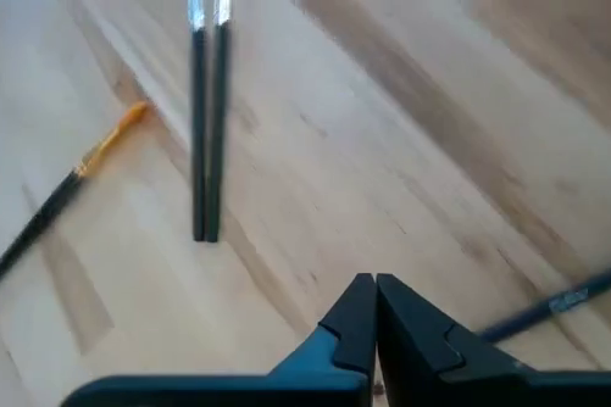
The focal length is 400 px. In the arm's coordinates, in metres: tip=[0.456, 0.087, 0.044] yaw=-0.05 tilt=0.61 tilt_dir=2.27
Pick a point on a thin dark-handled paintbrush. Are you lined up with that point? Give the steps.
Thin dark-handled paintbrush: pixel (70, 187)
Spot straight below the gripper: (423, 274)
Error right in the image ≈ -0.200 m
Error up in the image ≈ 0.044 m
Image right, in the arm's axes = (cos(yaw), sin(yaw)) = (cos(-0.05), sin(-0.05)) = (0.999, -0.050)
Image up, in the arm's axes = (-sin(yaw), cos(yaw)) = (0.050, 0.999)
Move = error right × image right + error up × image up = -0.200 × (0.999, -0.050) + 0.044 × (0.050, 0.999) = (-0.198, 0.054) m
New position = tip + move = (0.456, 0.087) + (-0.198, 0.054) = (0.258, 0.141) m
Length of the move = √((-0.198)² + 0.054²) = 0.205 m
Lined up (within 0.02 m)? 0.205 ≥ 0.02, so no
